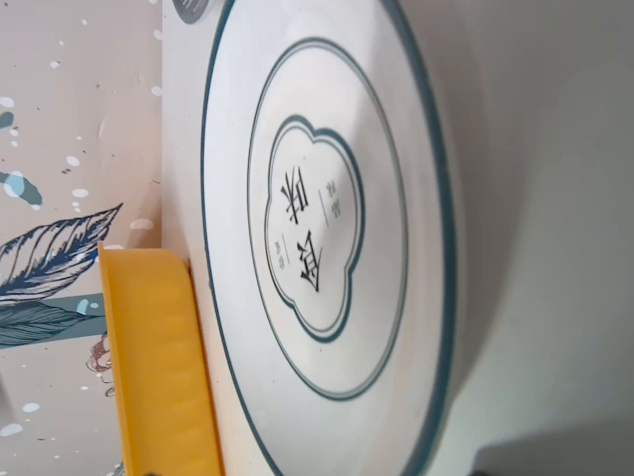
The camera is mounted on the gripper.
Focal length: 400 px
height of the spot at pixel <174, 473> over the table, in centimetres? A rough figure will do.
About 4 cm
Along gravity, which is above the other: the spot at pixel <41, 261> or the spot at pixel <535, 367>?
The spot at pixel <41, 261>
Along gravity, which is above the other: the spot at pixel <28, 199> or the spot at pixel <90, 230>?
The spot at pixel <28, 199>
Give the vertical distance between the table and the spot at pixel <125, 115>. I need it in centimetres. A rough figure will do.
About 3 cm
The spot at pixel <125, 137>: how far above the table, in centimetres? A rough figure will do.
About 3 cm
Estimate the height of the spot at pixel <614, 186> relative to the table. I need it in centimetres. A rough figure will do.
About 0 cm
